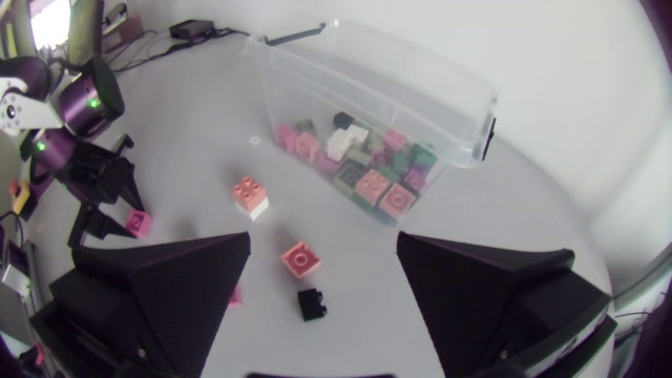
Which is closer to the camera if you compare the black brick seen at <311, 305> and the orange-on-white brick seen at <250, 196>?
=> The black brick.
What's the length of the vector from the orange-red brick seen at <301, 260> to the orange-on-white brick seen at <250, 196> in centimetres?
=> 9.4 centimetres.
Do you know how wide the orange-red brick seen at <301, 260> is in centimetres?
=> 3.3 centimetres.
